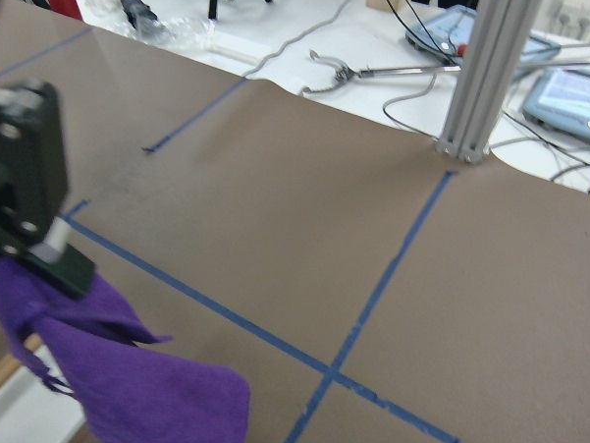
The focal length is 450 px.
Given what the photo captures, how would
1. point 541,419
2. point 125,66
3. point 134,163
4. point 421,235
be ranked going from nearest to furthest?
point 541,419 < point 421,235 < point 134,163 < point 125,66

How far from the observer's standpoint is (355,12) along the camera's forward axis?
123.6 cm

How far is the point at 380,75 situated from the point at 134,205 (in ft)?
2.12

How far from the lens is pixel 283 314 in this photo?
49.9 centimetres

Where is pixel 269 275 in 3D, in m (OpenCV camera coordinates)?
(-0.030, 0.063, 0.533)

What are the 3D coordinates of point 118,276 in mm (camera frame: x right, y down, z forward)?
(-208, 65, 538)

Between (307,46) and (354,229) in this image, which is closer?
(354,229)

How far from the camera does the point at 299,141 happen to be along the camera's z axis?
698 millimetres

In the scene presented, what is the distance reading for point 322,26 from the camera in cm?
118.4

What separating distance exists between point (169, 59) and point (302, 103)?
0.29 m

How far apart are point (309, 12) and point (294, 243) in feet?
2.96

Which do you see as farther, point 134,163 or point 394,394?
point 134,163

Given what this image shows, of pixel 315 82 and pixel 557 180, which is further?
pixel 315 82

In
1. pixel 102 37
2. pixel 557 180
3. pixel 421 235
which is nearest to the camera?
pixel 421 235

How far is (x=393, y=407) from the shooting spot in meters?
0.43

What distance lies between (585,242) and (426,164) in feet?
0.74

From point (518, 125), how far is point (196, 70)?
63.1 centimetres

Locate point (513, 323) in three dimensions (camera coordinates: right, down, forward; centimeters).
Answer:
(23.5, 11.0, 48.4)

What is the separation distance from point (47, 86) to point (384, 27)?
1.13 m

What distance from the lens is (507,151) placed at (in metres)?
0.84

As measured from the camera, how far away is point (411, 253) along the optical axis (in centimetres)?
55.0

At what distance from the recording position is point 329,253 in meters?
0.55

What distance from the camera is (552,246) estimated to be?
553mm
